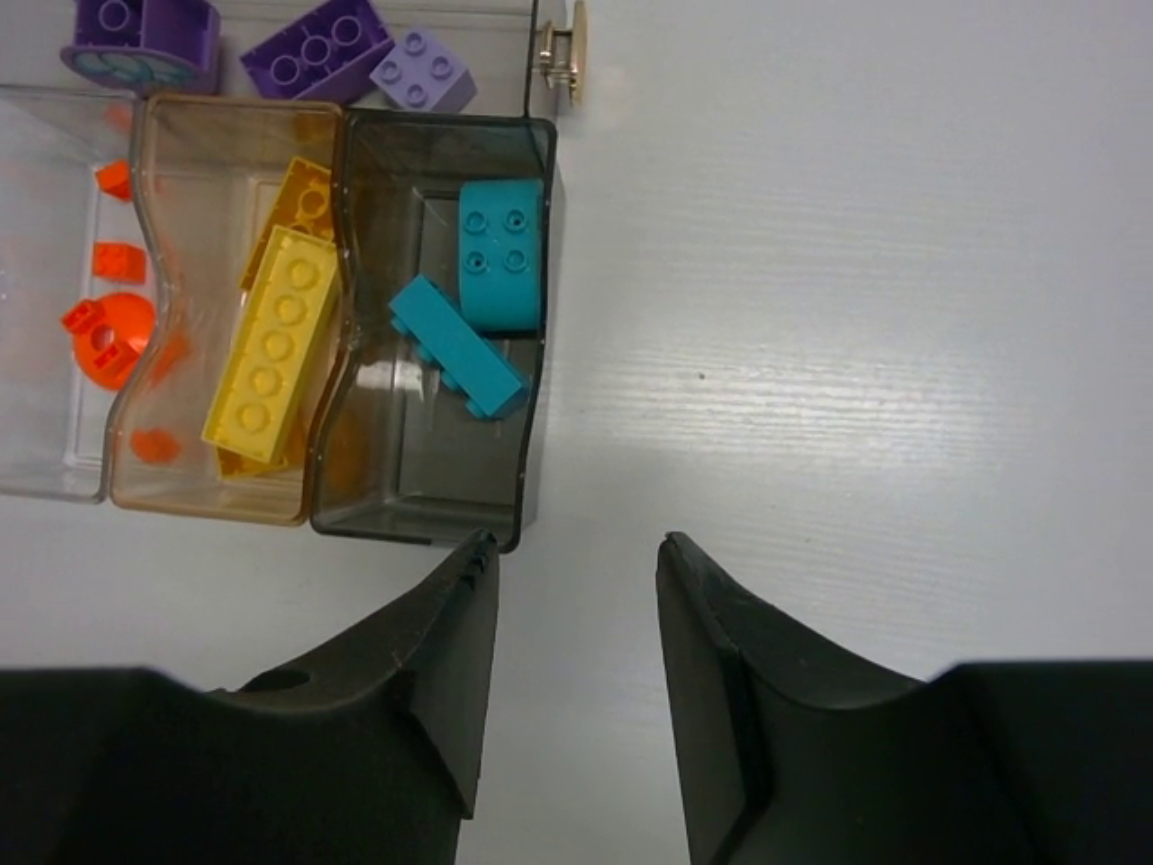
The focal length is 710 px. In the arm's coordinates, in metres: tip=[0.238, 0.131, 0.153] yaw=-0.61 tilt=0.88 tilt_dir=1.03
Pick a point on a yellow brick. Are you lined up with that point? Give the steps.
Yellow brick: pixel (294, 289)
Where the gripper would land if lowered straight down: (614, 503)
Gap right in the image ≈ -0.132 m
Gap up in the image ≈ 0.092 m
Image right, in the arm's axes = (cos(yaw), sin(yaw)) = (cos(-0.61), sin(-0.61)) = (0.820, -0.573)
Image up, in the arm's axes = (-sin(yaw), cos(yaw)) = (0.573, 0.820)
Move = gap right × image right + gap up × image up = -0.132 × (0.820, -0.573) + 0.092 × (0.573, 0.820) = (-0.056, 0.151) m
Goal = tip + move = (0.238, 0.131) + (-0.056, 0.151) = (0.182, 0.282) m
Length of the move = √((-0.056)² + 0.151²) = 0.161 m
Lined up (within 0.02 m)? 0.161 ≥ 0.02, so no
